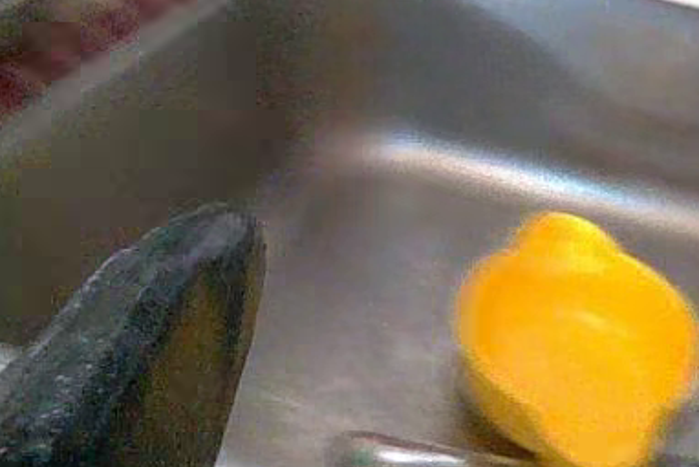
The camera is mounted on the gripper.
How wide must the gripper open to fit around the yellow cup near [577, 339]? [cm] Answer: 10.6 cm
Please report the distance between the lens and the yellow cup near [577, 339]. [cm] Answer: 33.7 cm
